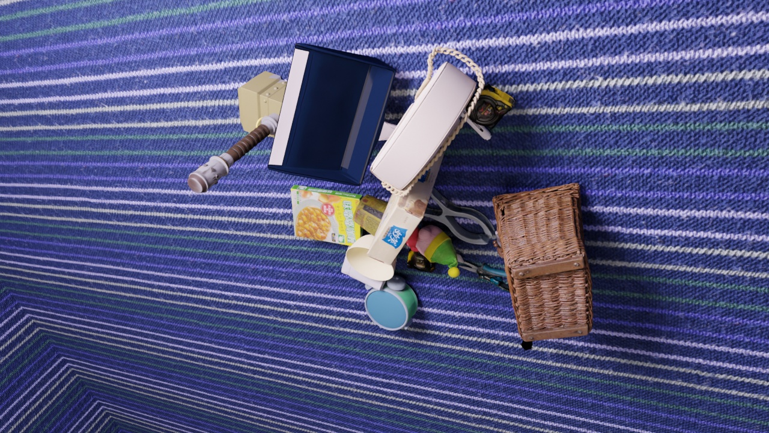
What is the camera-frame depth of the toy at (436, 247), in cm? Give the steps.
Edges: (406, 244), (459, 269)
Real size across the line of sight: about 12.6 cm
Apparent size = sqrt((459 - 406)^2 + (269 - 244)^2) = 59 px
Focal length: about 550 px
Depth = focal length * real size / apparent size = 550 * 12.6 / 59 = 117.5 cm
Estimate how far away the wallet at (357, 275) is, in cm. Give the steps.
Edges: (341, 264), (381, 288)
Real size across the line of sight: about 11.4 cm
Apparent size = sqrt((381 - 341)^2 + (288 - 264)^2) = 47 px
Depth = focal length * real size / apparent size = 550 * 11.4 / 47 = 133.4 cm
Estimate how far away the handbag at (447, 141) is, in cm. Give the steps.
Edges: (458, 50), (403, 196)
Real size across the line of sight: about 26.0 cm
Apparent size = sqrt((458 - 403)^2 + (196 - 50)^2) = 156 px
Depth = focal length * real size / apparent size = 550 * 26.0 / 156 = 91.7 cm
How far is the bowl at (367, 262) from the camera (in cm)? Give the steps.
Edges: (358, 238), (385, 281)
Real size across the line of sight: about 11.4 cm
Apparent size = sqrt((385 - 358)^2 + (281 - 238)^2) = 51 px
Depth = focal length * real size / apparent size = 550 * 11.4 / 51 = 122.9 cm
